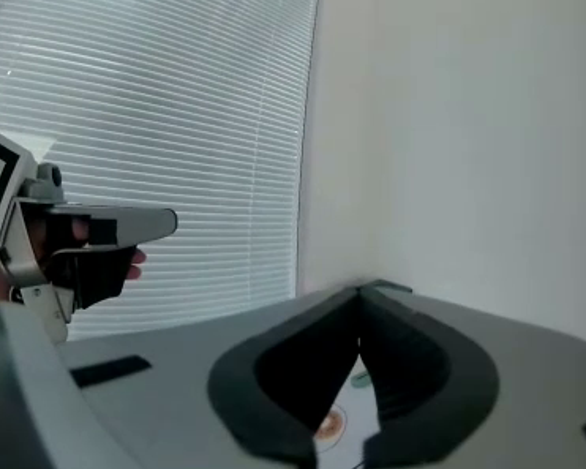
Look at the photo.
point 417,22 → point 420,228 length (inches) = 31.1
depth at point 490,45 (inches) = 15.1
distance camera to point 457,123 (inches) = 21.0
